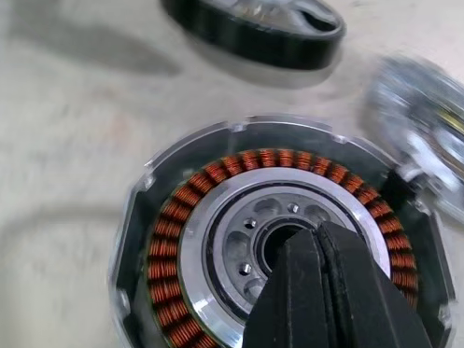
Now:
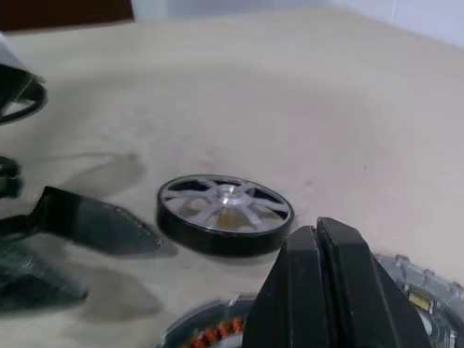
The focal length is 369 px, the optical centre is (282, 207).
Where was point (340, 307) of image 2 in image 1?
on the gripper
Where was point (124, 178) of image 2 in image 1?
out of view
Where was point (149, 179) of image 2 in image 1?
out of view
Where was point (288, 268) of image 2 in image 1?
on the gripper
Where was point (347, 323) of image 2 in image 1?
on the gripper
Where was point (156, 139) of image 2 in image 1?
out of view
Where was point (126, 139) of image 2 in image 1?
out of view
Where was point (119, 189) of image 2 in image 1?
out of view
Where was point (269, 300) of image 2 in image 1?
on the gripper
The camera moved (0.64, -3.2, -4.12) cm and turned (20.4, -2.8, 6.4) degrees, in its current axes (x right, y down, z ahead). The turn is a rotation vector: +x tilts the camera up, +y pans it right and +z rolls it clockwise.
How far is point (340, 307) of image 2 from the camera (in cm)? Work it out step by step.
Same point in image 1: it moves with the camera, so can't triangulate
Estimated depth ≈ 6.3 cm
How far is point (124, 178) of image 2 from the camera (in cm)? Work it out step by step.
Same point in image 1: out of view, so can't triangulate
Estimated depth ≈ 28.0 cm
